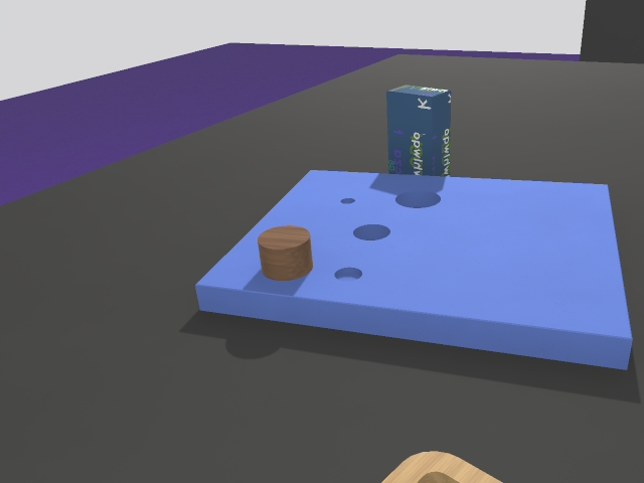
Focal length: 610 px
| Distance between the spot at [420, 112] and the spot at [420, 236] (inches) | 4.7 |
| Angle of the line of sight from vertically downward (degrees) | 64 |
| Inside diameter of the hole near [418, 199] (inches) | 1.1 |
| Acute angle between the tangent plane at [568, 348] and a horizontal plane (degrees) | 90 |
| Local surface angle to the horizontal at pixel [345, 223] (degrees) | 0 |
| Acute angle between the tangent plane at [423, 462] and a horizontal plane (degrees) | 0 |
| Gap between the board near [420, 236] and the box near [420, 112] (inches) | 0.4 |
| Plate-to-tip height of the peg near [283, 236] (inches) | 0.7 |
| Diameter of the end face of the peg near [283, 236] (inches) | 1.1 |
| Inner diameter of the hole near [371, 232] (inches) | 0.8 |
